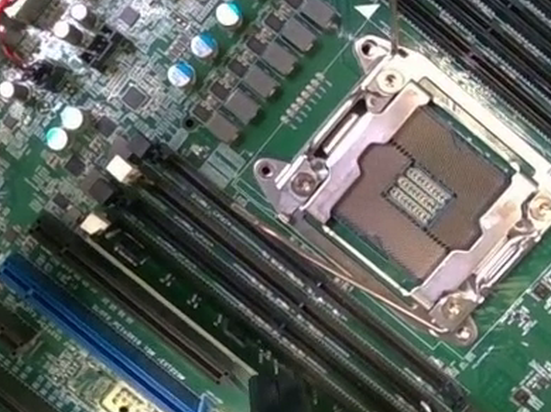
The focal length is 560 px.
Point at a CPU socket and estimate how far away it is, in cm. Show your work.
Pixel: (416, 189)
Edge pixels: (328, 118), (508, 268)
Apparent size = sqrt((508 - 328)^2 + (268 - 118)^2) = 234 px
True size ≈ 8.4 cm
Depth = focal length * true size / apparent size = 560 * 8.4 / 234 = 20.1 cm
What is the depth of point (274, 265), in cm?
20.5
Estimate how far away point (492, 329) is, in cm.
20.4
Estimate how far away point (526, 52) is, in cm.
18.8
